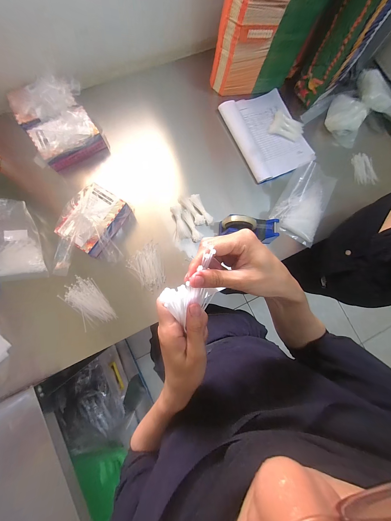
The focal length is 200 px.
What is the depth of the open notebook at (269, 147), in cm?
67.5
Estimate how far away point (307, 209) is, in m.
0.577
